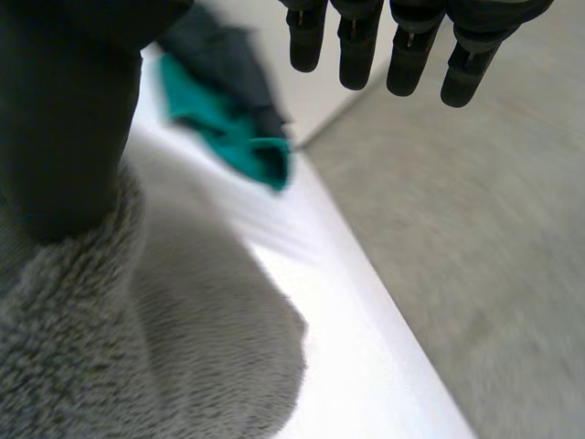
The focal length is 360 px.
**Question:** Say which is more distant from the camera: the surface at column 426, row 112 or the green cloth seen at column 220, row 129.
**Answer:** the surface at column 426, row 112

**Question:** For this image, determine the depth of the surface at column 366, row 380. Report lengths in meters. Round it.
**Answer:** around 0.39 meters

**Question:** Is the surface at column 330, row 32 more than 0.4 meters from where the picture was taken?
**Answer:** yes

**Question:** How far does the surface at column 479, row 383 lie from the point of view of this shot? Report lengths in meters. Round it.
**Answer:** around 0.58 meters

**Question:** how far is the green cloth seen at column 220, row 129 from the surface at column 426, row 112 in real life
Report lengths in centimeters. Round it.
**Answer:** around 52 centimeters

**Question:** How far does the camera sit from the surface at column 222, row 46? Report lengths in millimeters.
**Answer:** around 541 millimeters

